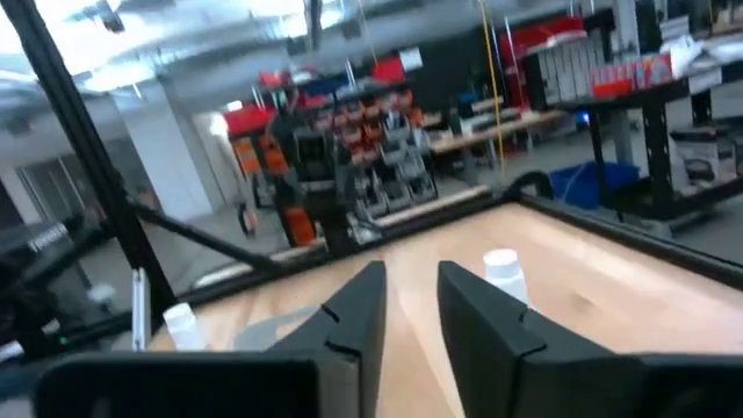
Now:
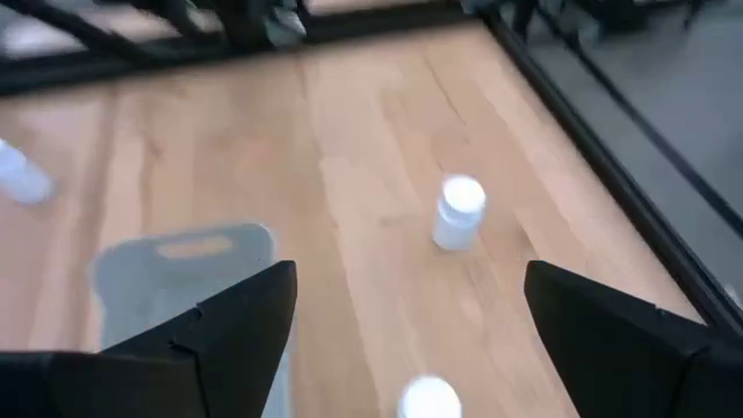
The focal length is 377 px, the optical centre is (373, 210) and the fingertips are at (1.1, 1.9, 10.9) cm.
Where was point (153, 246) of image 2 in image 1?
[277, 326]
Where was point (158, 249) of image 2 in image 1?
[277, 328]
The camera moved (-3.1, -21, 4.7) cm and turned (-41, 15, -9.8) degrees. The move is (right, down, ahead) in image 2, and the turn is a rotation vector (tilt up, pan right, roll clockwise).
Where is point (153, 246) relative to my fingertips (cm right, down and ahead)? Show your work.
Same point in image 1: (277, 326)
Lens distortion: small
Without the rotation = (277, 326) rotated by (41, -15, 9.8) degrees = (151, 6)
Shift in y = 6 − 246 = -240 px
Pixels from centre = 6 − 210 = -204 px
Depth = (focal length × move down − pixels from centre × move ahead) ÷ shift = (377 × (-21) − (-204) × 4.7) ÷ (-240) = (-7917 − (-958.8)) ÷ (-240) = -6958.2 ÷ (-240) = 29.0 cm
Right of the camera ≈ -17.1 cm
Down from the camera ≈ 2.8 cm
Offset = (right, down, depth) − fingertips = (-17.1, 2.8, 29.0) − (1.1, 1.9, 10.9) = (-18.2, 0.9, 18.1) cm
Would closing now pinch that exact spot? no
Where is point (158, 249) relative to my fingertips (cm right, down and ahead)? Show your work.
Same point in image 1: (277, 328)
Lens distortion: small
Without the rotation = (277, 328) rotated by (41, -15, 9.8) degrees = (151, 9)
Shift in y = 9 − 249 = -240 px
Pixels from centre = 9 − 210 = -201 px
Depth = (focal length × move down − pixels from centre × move ahead) ÷ shift = (377 × (-21) − (-201) × 4.7) ÷ (-240) = (-7917 − (-944.7)) ÷ (-240) = -6972.3 ÷ (-240) = 29.1 cm
Right of the camera ≈ -16.8 cm
Down from the camera ≈ 3.0 cm
Offset = (right, down, depth) − fingertips = (-16.8, 3.0, 29.1) − (1.1, 1.9, 10.9) = (-17.9, 1.1, 18.2) cm
Would closing now pinch that exact spot? no
